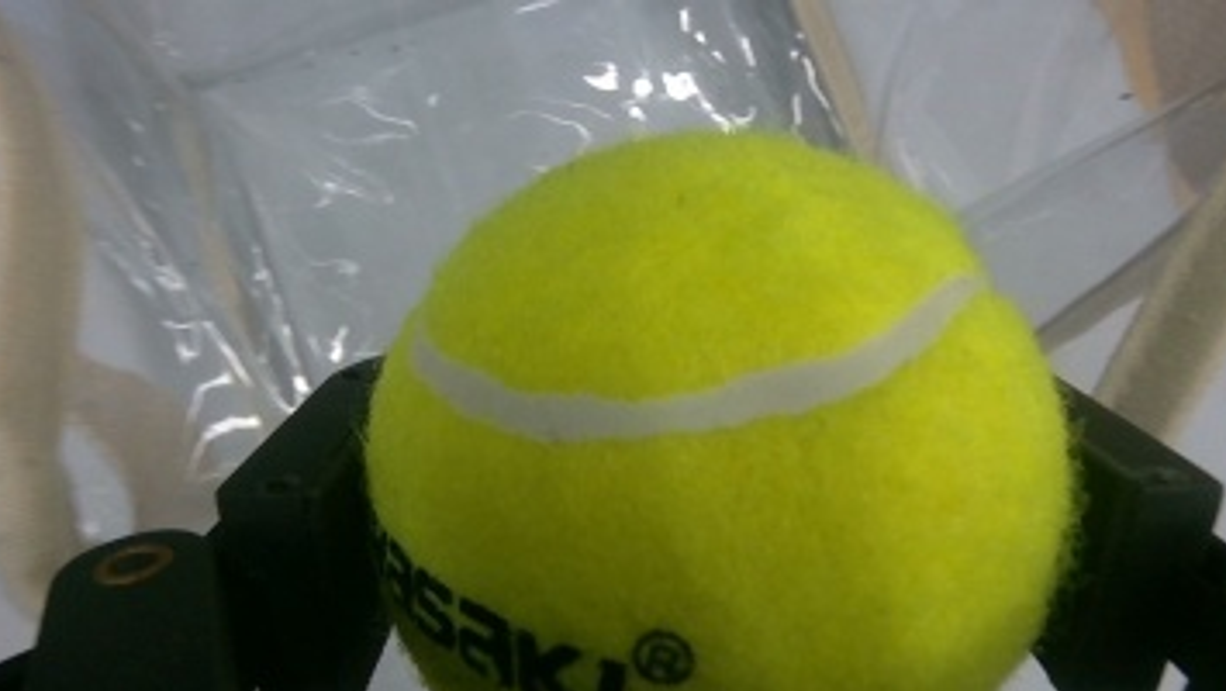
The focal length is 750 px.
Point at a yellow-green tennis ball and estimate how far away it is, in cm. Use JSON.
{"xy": [709, 475], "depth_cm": 5.8}
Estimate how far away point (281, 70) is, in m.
0.291
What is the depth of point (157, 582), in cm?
6.9
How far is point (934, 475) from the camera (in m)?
0.061
